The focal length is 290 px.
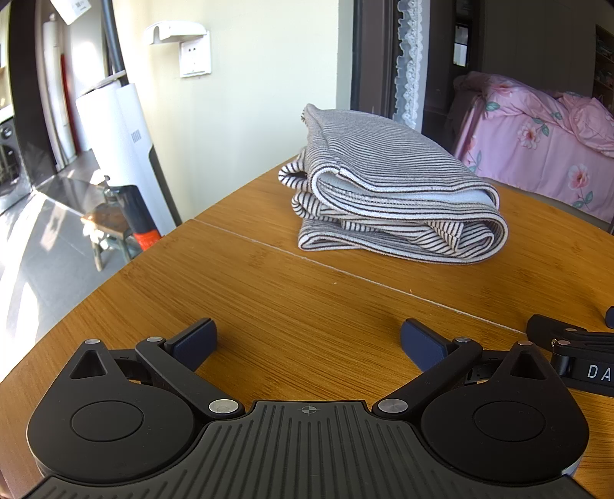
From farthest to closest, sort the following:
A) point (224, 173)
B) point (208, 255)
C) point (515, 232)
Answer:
point (224, 173) → point (515, 232) → point (208, 255)

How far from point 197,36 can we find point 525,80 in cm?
320.2

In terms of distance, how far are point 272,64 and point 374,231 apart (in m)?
0.46

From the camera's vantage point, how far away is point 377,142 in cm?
23.1

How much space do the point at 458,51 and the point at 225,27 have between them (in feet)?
14.67

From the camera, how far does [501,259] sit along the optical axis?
20.6 cm

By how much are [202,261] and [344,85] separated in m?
0.46

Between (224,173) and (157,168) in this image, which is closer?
(157,168)

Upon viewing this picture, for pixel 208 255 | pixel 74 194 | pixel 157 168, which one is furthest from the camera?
pixel 74 194

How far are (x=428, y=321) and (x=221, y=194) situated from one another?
68.9 centimetres

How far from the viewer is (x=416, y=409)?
60 mm

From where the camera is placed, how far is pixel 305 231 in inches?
8.38

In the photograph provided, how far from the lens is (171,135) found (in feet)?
2.27

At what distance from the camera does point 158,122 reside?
68.7cm

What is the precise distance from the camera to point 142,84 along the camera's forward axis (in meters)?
0.62

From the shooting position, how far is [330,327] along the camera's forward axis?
0.524 ft

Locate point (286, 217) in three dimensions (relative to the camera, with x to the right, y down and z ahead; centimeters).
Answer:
(-1.9, -3.2, 25.2)

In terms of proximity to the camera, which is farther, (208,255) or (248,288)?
(208,255)

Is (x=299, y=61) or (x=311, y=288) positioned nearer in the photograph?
(x=311, y=288)

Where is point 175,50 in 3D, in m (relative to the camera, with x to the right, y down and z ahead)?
(-0.330, -0.504, 0.524)

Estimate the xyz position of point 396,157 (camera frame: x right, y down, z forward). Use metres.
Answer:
(0.072, -0.078, 0.219)

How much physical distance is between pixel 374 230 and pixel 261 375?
0.14 m

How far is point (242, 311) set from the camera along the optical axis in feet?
0.56
